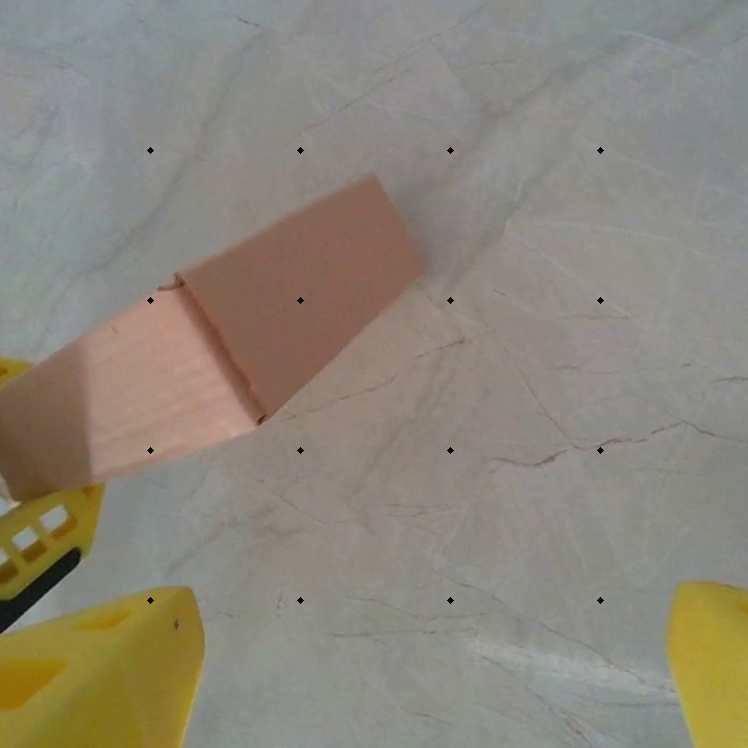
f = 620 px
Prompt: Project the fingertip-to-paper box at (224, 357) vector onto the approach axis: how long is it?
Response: 6.8 cm

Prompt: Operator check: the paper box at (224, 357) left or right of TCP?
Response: left

